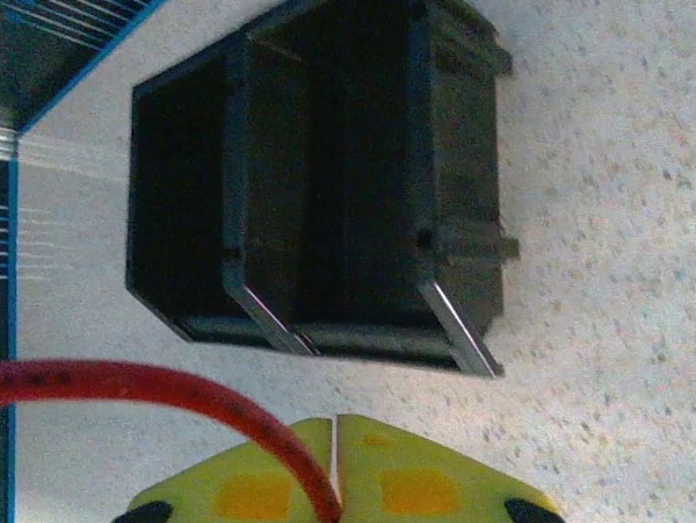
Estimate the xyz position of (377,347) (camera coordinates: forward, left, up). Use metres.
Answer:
(0.258, -0.014, -0.041)

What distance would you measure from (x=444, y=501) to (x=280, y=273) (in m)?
0.217

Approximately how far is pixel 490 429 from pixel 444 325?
8.1cm

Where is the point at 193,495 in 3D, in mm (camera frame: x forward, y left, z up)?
(65, 19, -29)

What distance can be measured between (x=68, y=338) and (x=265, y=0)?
44.6cm

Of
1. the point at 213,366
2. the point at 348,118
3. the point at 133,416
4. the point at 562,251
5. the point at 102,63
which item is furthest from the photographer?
the point at 102,63

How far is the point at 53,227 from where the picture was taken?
2.162ft

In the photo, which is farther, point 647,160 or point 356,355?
point 356,355

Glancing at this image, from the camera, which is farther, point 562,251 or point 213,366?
point 213,366

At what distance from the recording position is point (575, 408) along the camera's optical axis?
0.236 meters

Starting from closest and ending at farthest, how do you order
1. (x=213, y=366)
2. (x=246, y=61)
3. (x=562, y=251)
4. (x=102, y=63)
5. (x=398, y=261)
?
(x=562, y=251)
(x=246, y=61)
(x=398, y=261)
(x=213, y=366)
(x=102, y=63)

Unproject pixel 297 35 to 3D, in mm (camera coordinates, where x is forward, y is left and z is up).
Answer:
(273, 26, 118)

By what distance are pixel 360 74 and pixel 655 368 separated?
21.6 cm

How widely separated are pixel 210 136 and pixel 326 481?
0.358 metres

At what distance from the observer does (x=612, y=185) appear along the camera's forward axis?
229mm

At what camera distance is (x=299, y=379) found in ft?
1.149

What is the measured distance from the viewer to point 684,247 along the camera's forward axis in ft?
0.691

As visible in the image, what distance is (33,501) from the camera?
26.13 inches

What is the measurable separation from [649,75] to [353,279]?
0.176m

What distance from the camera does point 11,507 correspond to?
2.436 feet

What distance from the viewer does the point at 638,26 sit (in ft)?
0.733

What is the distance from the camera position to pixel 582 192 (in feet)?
0.776
